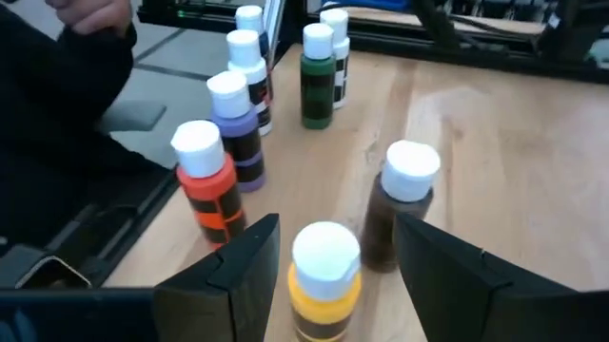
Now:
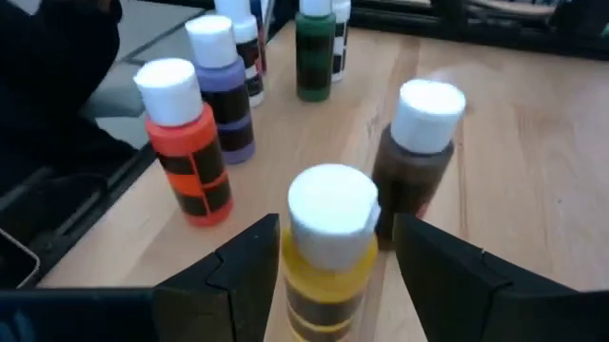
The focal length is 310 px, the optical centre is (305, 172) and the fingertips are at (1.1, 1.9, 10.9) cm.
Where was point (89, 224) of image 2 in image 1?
[125, 250]
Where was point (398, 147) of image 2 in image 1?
[386, 195]
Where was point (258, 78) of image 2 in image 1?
[267, 111]
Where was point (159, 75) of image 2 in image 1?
[190, 141]
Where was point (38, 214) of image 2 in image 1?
[85, 244]
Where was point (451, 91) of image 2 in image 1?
[428, 153]
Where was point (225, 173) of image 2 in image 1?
[242, 207]
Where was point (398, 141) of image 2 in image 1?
[386, 191]
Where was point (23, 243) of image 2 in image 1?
[74, 268]
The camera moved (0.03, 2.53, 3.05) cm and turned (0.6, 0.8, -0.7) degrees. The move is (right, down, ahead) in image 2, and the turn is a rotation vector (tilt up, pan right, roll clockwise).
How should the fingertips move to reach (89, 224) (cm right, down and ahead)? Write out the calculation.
Match in image 1: (125, 250)
Lens distortion: small
Corrected for the turn = (125, 250) rotated by (-0.6, -0.8, 0.7) degrees = (118, 252)
Parallax in x = 118 - 89 = 29 px
Pixels from centre = 118 - 305 = -187 px
Depth = (focal length * move right - pixels from centre * move ahead) / parallax = (310 * 0.03 - (-187) * 3.05) / 29 = (9.3 - (-570.35)) / 29 = 579.65 / 29 = 20.0 cm
Right of the camera ~ -14.1 cm
Down from the camera ~ 3.4 cm
Offset = (right, down, depth) - fingertips = (-14.1, 3.4, 20.0) - (1.1, 1.9, 10.9) = (-15.2, 1.5, 9.1) cm
Would closing now pinch that exact spot? no
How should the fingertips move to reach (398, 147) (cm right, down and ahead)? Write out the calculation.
Match in image 1: (386, 195)
Lens distortion: small
Corrected for the turn = (386, 195) rotated by (-0.6, -0.8, 0.7) degrees = (381, 199)
Parallax in y = 199 - 147 = 52 px
Pixels from centre = 199 - 172 = 27 px
Depth = (focal length * move down - pixels from centre * move ahead) / parallax = (310 * 2.53 - 27 * 3.05) / 52 = (784.3 - 82.35) / 52 = 701.95 / 52 = 13.5 cm
Right of the camera = (x - centre x) * depth / focal length = (398 - 305) * 13.5 / 310 = 4.0 cm
Down from the camera = (y - centre y) * depth / focal length = (147 - 172) * 13.5 / 310 = -1.1 cm
Offset = (right, down, depth) - fingertips = (4.0, -1.1, 13.5) - (1.1, 1.9, 10.9) = (2.9, -3.0, 2.6) cm
Would closing now pinch that exact spot? no
